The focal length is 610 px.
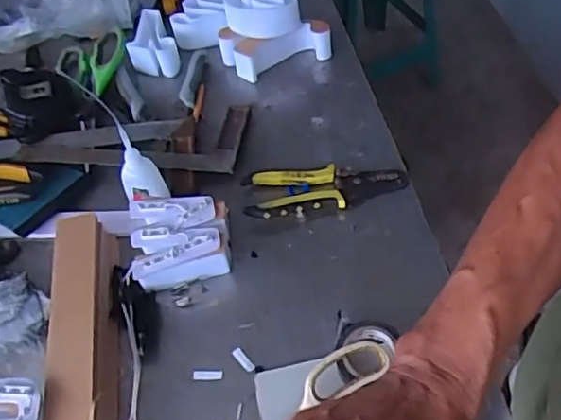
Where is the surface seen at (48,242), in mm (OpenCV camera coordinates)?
(-242, 34, 657)

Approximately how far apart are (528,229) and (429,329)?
84mm

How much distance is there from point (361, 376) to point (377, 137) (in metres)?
0.299

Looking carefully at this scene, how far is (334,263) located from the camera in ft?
1.974

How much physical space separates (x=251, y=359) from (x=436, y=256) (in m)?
0.199

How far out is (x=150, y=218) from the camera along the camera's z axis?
0.600 metres

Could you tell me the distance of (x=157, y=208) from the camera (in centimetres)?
59.8

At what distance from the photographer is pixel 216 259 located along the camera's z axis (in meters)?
0.578

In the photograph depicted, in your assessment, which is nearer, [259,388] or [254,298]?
[259,388]

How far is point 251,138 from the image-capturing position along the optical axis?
0.712 m

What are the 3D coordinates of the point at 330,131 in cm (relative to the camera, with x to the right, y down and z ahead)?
(5.9, -9.2, 71.2)

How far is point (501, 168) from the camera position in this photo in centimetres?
160.5

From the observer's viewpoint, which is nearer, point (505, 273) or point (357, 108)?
point (505, 273)

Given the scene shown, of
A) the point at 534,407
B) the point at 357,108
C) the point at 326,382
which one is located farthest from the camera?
the point at 357,108

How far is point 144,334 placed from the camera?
0.563m

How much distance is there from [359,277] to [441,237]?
904mm

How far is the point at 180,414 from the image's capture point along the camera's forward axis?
1.731 ft

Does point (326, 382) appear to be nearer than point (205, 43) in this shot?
Yes

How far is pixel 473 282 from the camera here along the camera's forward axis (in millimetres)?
348

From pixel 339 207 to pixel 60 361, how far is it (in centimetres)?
29.7

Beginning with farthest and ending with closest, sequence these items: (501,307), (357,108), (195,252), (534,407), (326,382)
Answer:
1. (357,108)
2. (195,252)
3. (326,382)
4. (534,407)
5. (501,307)

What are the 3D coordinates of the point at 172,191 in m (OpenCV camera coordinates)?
(-0.114, -0.020, 0.660)

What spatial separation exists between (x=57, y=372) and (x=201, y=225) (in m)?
0.175
